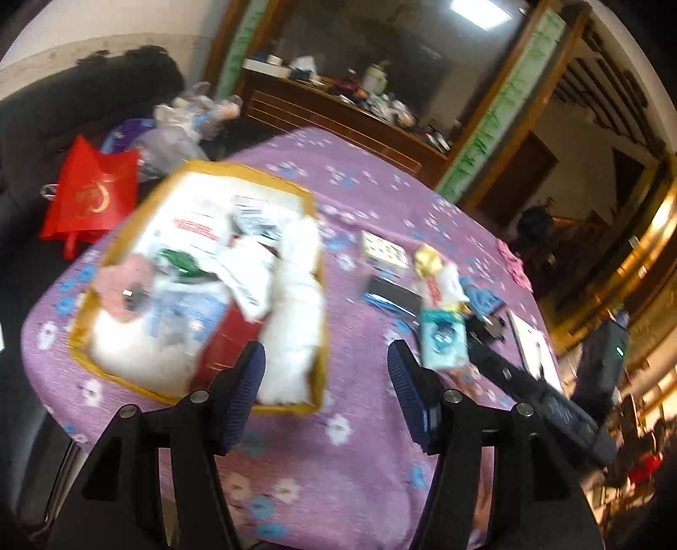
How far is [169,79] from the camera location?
2.682 ft

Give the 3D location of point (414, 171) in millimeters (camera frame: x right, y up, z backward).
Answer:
(467, 559, -1242)

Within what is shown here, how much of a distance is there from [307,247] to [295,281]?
0.175ft

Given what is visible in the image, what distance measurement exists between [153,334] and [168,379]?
0.033 metres

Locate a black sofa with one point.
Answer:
(25, 127)

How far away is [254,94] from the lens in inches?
44.07

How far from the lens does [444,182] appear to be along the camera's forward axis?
135.8 centimetres

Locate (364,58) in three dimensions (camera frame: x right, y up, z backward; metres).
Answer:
(0.208, 1.203, -1.049)

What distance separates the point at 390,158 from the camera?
1214mm

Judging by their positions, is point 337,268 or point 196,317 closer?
point 196,317

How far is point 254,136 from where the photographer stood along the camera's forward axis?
1145mm

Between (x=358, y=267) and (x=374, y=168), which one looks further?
(x=374, y=168)

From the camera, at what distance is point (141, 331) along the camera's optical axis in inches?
5.88

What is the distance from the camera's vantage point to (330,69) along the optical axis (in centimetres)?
111.4

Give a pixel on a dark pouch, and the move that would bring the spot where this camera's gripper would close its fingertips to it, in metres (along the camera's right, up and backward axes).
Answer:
(393, 296), offset (0.083, 0.012, -0.184)

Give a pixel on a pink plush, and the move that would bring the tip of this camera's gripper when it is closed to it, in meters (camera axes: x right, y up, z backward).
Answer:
(116, 283), offset (-0.151, 0.031, -0.015)

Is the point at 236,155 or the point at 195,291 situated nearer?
the point at 195,291

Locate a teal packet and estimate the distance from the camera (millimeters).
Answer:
[442, 342], 283 millimeters

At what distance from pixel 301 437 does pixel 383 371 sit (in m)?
0.115

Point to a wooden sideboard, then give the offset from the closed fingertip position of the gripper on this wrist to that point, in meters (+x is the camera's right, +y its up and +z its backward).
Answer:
(338, 114), offset (0.062, 0.839, -0.974)

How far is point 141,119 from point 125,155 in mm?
390

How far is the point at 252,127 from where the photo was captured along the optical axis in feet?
3.867

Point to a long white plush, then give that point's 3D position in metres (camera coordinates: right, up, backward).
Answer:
(295, 304), at (-0.021, -0.018, -0.181)
